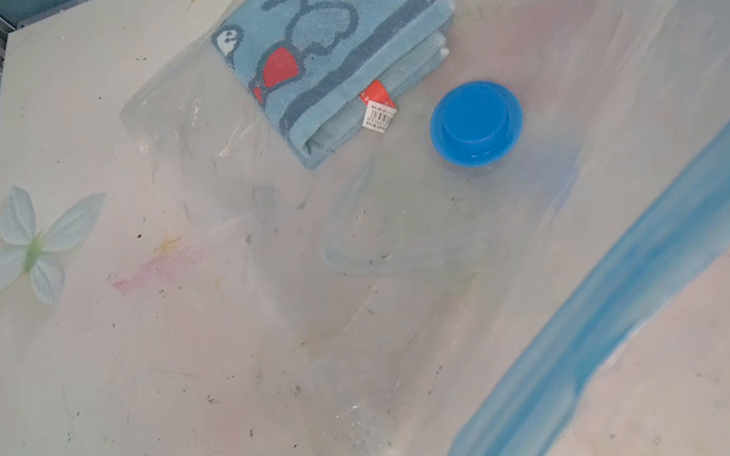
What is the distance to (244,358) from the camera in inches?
11.78

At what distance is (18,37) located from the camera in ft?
1.669

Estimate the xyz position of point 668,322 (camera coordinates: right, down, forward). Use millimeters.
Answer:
(152, 44, 218)

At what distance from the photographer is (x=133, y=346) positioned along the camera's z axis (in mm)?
332

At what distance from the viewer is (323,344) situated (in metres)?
0.283

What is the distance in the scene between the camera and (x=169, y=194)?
369 mm

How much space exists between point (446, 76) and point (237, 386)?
0.740 ft

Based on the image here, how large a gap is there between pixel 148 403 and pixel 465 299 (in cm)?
21.2

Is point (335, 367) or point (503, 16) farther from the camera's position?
point (503, 16)

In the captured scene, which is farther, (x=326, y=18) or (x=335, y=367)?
(x=326, y=18)

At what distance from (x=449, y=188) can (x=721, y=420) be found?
7.12 inches

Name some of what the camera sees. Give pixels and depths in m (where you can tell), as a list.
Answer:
- pale butterfly [40,237]: 0.402 m
- vacuum bag [602,23]

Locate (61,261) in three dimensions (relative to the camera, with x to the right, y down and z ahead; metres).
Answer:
(-0.222, 0.026, 0.385)

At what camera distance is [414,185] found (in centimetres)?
29.9

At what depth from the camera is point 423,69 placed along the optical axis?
1.072 feet

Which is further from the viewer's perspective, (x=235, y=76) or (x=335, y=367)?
(x=235, y=76)

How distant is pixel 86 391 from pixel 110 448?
1.72 inches

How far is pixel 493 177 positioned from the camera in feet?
0.924
